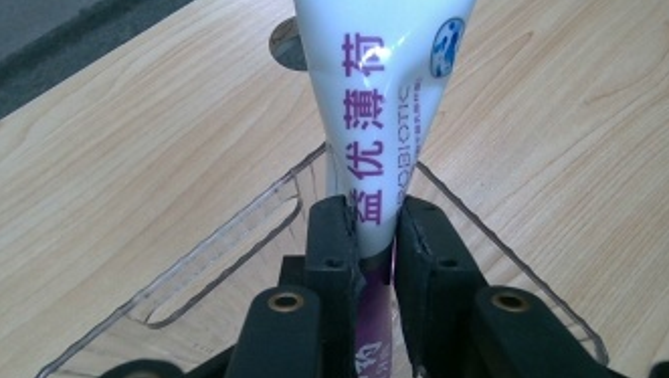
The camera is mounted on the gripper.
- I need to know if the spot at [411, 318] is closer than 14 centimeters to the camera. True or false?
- true
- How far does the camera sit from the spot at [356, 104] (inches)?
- The spot at [356, 104] sits 3.1 inches from the camera.
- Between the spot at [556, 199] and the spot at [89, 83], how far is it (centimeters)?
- Measured in 3D, the distance from the spot at [89, 83] to the spot at [556, 199] is 28.7 centimeters.
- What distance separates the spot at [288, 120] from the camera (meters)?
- The camera sees the spot at [288, 120] at a depth of 0.263 meters.
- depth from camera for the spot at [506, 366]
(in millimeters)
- The z-distance from the camera to the spot at [506, 366] is 60 millimeters.
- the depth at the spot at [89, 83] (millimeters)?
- Relative to the camera, the spot at [89, 83] sits at a depth of 277 millimeters.
